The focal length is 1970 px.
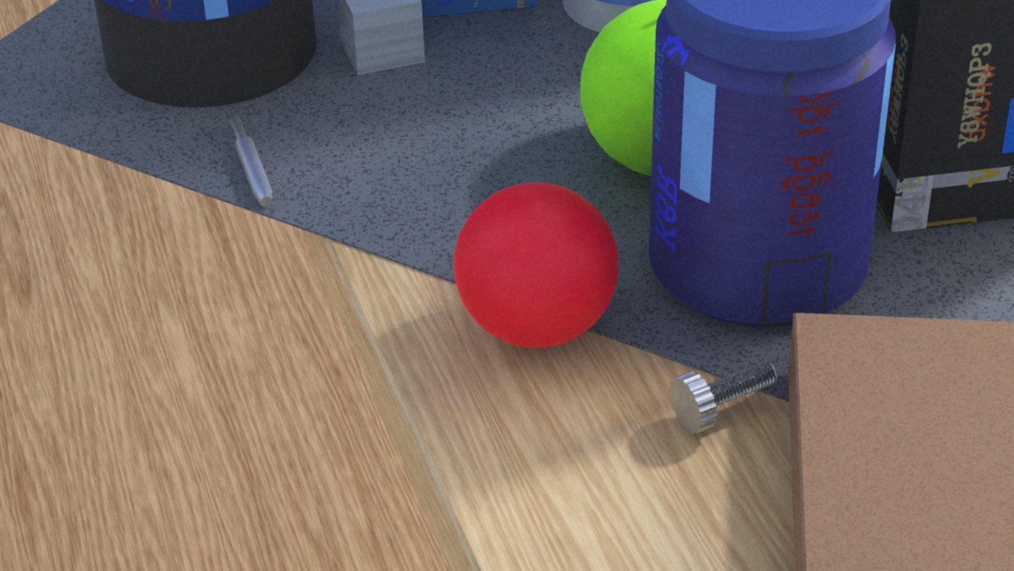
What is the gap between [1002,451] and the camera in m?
0.59

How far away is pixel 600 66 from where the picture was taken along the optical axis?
0.72 metres

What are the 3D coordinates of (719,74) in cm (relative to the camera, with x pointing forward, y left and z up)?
(61.5, -6.6, 6.6)

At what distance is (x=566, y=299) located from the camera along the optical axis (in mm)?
636

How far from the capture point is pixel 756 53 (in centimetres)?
60.5

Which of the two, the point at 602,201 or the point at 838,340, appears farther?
the point at 602,201

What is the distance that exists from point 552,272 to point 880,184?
0.15 meters

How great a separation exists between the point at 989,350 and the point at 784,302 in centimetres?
7.2

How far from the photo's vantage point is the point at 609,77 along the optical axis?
71.2 cm

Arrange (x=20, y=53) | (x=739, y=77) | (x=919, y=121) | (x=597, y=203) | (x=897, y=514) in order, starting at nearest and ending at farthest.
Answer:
1. (x=897, y=514)
2. (x=739, y=77)
3. (x=919, y=121)
4. (x=597, y=203)
5. (x=20, y=53)

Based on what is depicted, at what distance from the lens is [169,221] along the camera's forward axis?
7.567ft

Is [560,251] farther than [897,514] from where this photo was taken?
Yes

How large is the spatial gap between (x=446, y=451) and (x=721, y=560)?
9.7 centimetres

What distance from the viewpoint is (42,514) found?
1933 millimetres

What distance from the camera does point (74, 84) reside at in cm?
80.4

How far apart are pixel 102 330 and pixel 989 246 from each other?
157.1cm

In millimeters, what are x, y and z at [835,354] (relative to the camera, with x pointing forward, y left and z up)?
(622, -104, -22)
